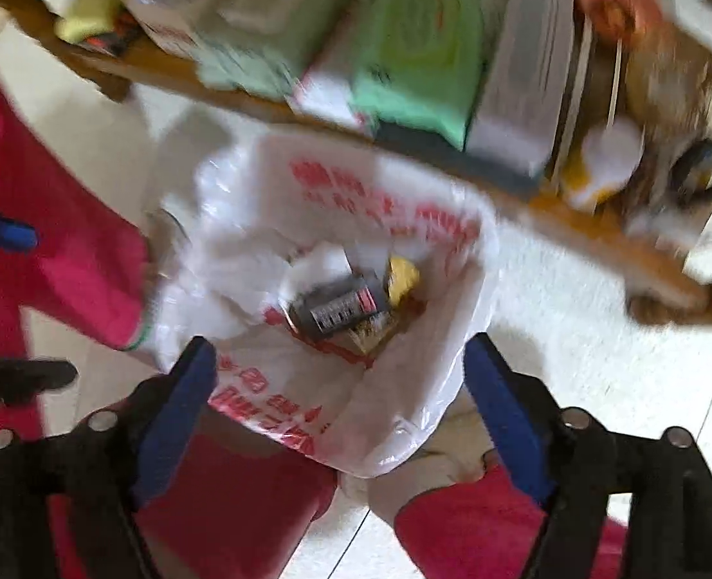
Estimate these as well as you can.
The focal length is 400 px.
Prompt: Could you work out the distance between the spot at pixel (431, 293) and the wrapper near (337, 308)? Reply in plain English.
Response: roughly 102 mm

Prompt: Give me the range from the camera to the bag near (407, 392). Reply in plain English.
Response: 303 mm.

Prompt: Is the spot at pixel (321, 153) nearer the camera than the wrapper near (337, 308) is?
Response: Yep.

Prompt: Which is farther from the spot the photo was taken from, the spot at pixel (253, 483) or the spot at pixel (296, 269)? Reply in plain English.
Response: The spot at pixel (296, 269) is deeper.

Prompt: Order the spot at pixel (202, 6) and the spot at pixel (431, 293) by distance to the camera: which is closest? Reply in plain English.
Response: The spot at pixel (202, 6), it seems.

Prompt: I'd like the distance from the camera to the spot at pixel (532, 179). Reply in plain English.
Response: The depth is 300 mm.

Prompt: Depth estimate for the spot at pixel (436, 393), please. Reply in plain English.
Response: Close to 264 mm.

